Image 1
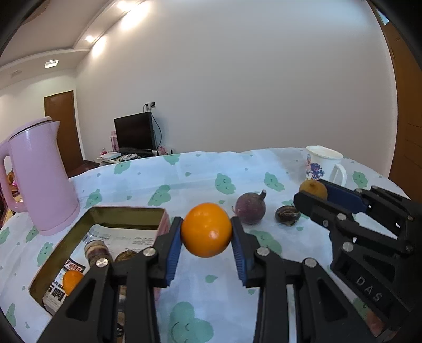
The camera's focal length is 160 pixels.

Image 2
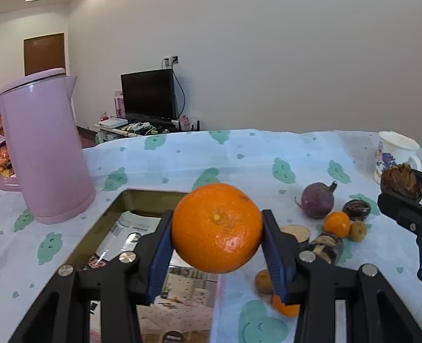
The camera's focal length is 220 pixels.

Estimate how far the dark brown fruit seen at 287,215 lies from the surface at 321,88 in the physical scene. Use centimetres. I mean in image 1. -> 121.0 centimeters
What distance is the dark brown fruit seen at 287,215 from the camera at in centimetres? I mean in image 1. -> 22.3 centimeters
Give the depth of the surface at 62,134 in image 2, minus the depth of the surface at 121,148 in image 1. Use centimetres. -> -172.1 centimeters
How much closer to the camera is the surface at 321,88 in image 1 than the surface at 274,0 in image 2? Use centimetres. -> 19.9 centimeters
